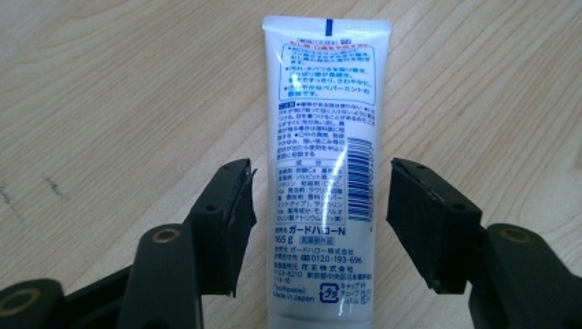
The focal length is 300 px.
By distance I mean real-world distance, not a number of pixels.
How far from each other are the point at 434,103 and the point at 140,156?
0.15m

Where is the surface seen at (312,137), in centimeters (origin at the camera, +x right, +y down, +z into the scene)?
(0.8, -1.1, 11.8)

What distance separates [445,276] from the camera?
0.238 ft

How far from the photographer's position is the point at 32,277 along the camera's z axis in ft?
0.46

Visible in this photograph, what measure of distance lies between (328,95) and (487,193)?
89 mm

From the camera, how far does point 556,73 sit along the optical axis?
145mm

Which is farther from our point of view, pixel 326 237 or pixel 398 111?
pixel 398 111

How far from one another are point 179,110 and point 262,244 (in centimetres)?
7.8

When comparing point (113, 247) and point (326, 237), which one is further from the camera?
point (113, 247)

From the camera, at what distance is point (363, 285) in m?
0.10

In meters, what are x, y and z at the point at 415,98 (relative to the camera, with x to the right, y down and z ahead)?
(0.061, -0.033, 0.146)

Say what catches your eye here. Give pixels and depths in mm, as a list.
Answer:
- toothpaste tube (323, 170): 113 mm

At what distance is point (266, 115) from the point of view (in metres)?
0.15

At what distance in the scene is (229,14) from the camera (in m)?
0.15

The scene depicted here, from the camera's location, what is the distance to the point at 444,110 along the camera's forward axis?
0.14 metres

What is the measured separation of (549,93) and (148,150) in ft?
0.65

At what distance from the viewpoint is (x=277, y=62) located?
0.14 m

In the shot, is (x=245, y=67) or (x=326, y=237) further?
(x=245, y=67)
